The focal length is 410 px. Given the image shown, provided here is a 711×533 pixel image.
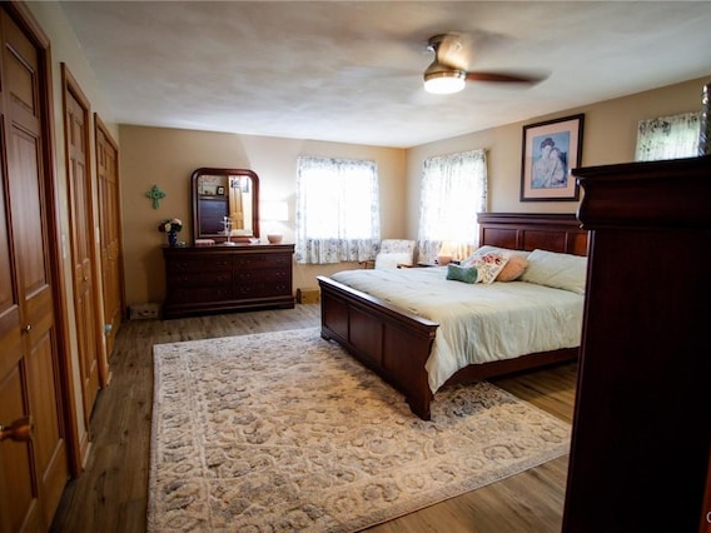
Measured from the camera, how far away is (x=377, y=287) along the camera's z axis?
3654 millimetres

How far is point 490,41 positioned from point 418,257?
4198 mm

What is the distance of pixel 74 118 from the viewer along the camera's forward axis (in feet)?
8.49

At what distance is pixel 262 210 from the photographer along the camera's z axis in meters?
6.00

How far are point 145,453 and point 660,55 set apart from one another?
13.6 ft

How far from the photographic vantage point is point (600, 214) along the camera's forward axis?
3.00 feet

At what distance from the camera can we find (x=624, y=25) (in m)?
2.38

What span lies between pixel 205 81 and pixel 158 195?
2413mm

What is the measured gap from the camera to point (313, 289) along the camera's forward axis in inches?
250

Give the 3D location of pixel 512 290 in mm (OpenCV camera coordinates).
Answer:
(1362, 212, 3564)

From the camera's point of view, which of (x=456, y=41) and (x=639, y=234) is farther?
(x=456, y=41)

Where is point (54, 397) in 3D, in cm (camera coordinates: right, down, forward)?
(-141, 61, 194)

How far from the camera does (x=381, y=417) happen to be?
9.05ft

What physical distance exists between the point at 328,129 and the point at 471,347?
3.64m

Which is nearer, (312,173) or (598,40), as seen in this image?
(598,40)

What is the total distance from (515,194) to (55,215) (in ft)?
14.7

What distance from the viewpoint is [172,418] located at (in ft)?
8.93

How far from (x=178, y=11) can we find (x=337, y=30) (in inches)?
35.1

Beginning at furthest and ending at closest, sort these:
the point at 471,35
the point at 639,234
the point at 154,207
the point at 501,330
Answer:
1. the point at 154,207
2. the point at 501,330
3. the point at 471,35
4. the point at 639,234

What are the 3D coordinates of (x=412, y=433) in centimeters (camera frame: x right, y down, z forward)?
(35, 104, 255)

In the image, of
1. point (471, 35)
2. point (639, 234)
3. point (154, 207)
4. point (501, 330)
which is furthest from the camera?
point (154, 207)

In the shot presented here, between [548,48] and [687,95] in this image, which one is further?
[687,95]

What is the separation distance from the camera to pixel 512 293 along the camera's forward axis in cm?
345
